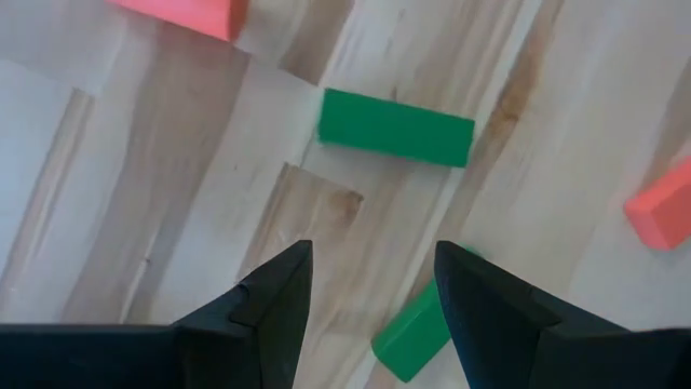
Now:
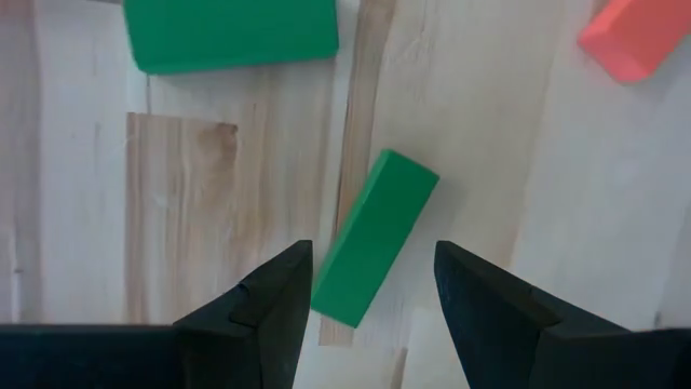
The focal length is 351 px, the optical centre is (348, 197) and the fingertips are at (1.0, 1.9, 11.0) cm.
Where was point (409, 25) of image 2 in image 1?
[512, 159]
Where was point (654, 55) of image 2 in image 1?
[678, 235]
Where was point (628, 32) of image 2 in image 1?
[663, 215]
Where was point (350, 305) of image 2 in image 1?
[407, 363]
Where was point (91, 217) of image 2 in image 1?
[223, 234]
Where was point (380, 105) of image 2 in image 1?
[473, 212]
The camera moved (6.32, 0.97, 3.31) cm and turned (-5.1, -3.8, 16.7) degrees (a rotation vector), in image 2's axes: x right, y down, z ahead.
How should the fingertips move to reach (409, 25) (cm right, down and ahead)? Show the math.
In image 1: (512, 159)
Lens distortion: small
With the camera's turn undone = (512, 159) rotated by (5.1, 3.8, -16.7) degrees = (521, 74)
Disparity in x = 521 − 409 = 112 px
Pixels from centre = 521 − 348 = 173 px
Depth = (focal length × move right − pixels from centre × move ahead) ÷ disparity = (351 × 6.32 − 173 × 3.31) ÷ 112 = (2218.32 − 572.63) ÷ 112 = 1645.69 ÷ 112 = 14.7 cm
Right of the camera = (x − centre x) × depth ÷ focal length = (409 − 348) × 14.7 ÷ 351 = 2.6 cm
Down from the camera = (y − centre y) × depth ÷ focal length = (25 − 197) × 14.7 ÷ 351 = -7.2 cm
Offset = (right, down, depth) − fingertips = (2.6, -7.2, 14.7) − (1.0, 1.9, 11.0) = (1.6, -9.1, 3.7) cm
Is that point where the fingertips would close? no
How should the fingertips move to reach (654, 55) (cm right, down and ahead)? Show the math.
In image 1: (678, 235)
Lens distortion: small
With the camera's turn undone = (678, 235) rotated by (5.1, 3.8, -16.7) degrees = (719, 98)
Disparity in x = 719 − 654 = 65 px
Pixels from centre = 719 − 348 = 371 px
Depth = (focal length × move right − pixels from centre × move ahead) ÷ disparity = (351 × 6.32 − 371 × 3.31) ÷ 65 = (2218.32 − 1228.01) ÷ 65 = 990.31 ÷ 65 = 15.2 cm
Right of the camera ≈ 13.5 cm
Down from the camera ≈ -6.2 cm
Offset = (right, down, depth) − fingertips = (13.5, -6.2, 15.2) − (1.0, 1.9, 11.0) = (12.5, -8.1, 4.2) cm
Is that point where the fingertips would close? no
